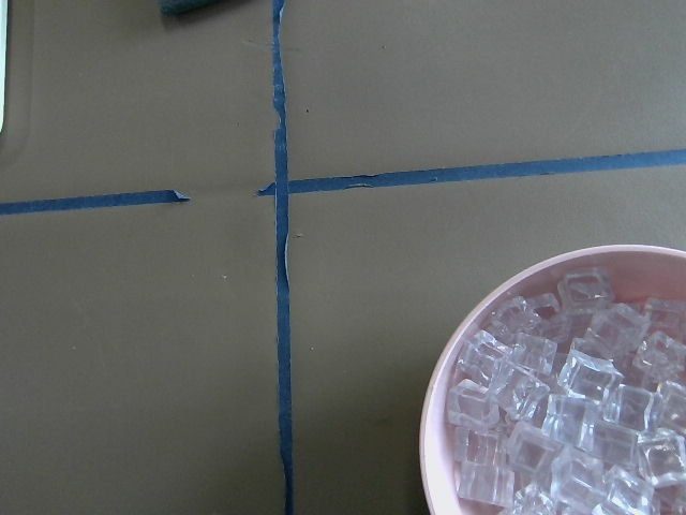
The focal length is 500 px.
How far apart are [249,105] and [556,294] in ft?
0.85

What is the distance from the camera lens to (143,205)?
39.1cm

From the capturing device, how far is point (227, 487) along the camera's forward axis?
1.180 ft

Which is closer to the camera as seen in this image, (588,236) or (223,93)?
(588,236)

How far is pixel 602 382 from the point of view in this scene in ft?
0.91

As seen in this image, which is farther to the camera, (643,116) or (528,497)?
(643,116)

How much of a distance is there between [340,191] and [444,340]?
13.2 centimetres

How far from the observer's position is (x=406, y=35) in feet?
1.22

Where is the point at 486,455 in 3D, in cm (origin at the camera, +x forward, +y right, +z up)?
(29.2, 8.3, -11.7)

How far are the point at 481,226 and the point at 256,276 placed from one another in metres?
0.17

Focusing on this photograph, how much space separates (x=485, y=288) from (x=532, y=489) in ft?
0.42

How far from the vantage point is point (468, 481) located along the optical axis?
29.0 centimetres

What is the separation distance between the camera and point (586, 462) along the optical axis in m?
0.27

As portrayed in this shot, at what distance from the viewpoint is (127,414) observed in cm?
37.6

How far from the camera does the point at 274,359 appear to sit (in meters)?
0.36

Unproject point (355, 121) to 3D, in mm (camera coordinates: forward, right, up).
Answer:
(372, 8, 101)

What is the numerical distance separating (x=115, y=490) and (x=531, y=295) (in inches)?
13.03

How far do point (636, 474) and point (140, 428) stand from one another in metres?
0.33

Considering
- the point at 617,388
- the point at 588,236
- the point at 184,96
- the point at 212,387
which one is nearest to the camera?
the point at 617,388

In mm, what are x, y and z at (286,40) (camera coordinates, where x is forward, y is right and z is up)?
(386, -45, 168)

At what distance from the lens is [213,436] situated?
1.197 feet

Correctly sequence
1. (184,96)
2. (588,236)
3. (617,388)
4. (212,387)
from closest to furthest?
1. (617,388)
2. (588,236)
3. (212,387)
4. (184,96)

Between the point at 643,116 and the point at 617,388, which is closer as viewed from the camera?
the point at 617,388
